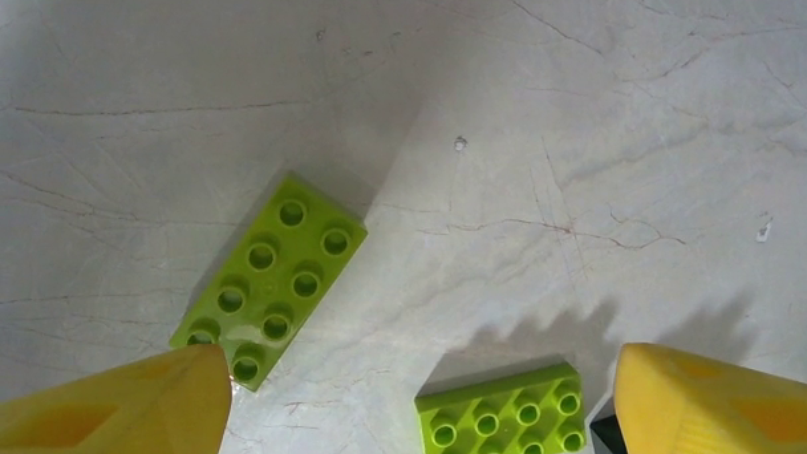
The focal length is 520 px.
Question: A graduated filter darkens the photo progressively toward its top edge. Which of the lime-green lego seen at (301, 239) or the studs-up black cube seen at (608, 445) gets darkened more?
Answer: the lime-green lego

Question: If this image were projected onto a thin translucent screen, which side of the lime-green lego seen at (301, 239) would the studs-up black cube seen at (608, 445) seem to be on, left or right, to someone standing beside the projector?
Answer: right

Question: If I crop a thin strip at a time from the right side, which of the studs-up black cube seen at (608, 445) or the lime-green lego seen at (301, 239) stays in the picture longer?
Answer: the lime-green lego

